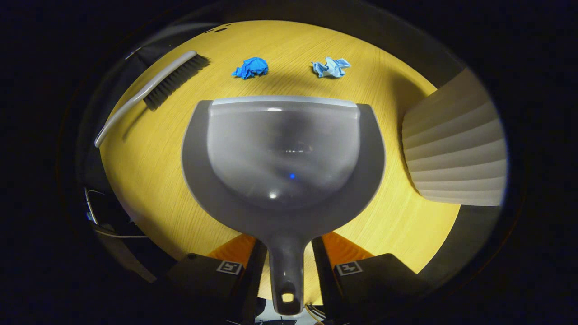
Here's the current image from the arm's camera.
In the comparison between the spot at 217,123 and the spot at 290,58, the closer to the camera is the spot at 217,123.
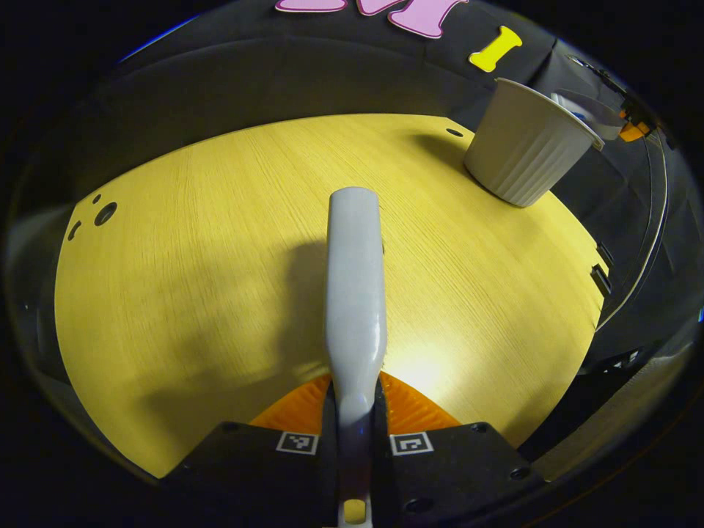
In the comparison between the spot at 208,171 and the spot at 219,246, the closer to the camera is the spot at 219,246.
